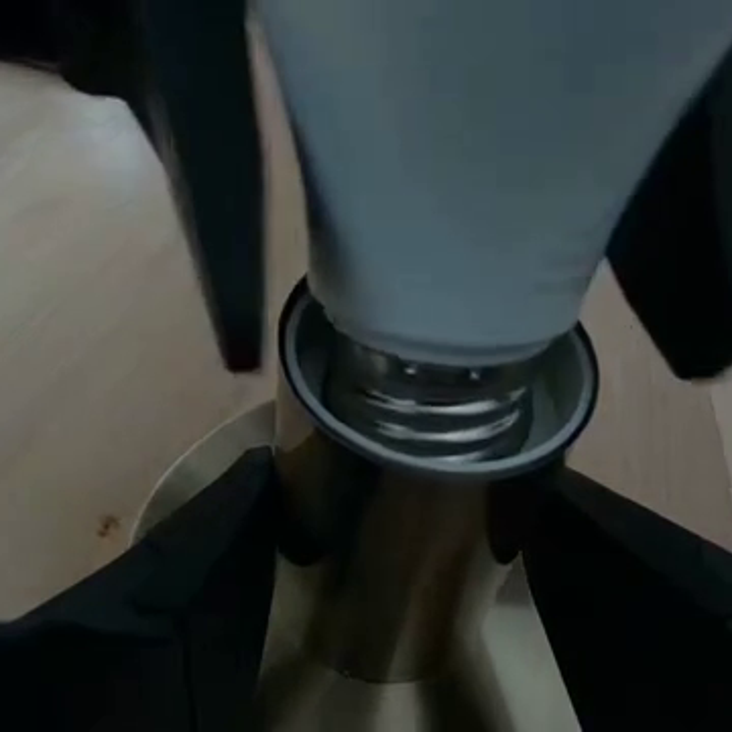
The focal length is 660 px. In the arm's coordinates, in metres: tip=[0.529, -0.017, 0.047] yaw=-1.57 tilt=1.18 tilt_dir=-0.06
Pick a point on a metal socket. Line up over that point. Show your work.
Metal socket: pixel (425, 507)
Where the gripper would land: (356, 610)
Offset right in the image ~ -0.002 m
Offset up in the image ~ -0.020 m (measured parallel to the ground, though from here the point appears above the landing spot)
Image right, in the arm's axes = (cos(yaw), sin(yaw)) = (cos(-1.57), sin(-1.57)) = (0.001, -1.000)
Image up, in the arm's axes = (-sin(yaw), cos(yaw)) = (1.000, 0.001)
Move = offset right * image right + offset up * image up = -0.002 * (0.001, -1.000) + (-0.020) * (1.000, 0.001) = (-0.020, 0.002) m
Target = tip + move = (0.529, -0.017) + (-0.020, 0.002) = (0.509, -0.015) m
Distance to move = sqrt((-0.020)**2 + 0.002**2) = 0.02010 m
Lined up to begin with (within 0.02 m)? 0.02010 >= 0.02, so no
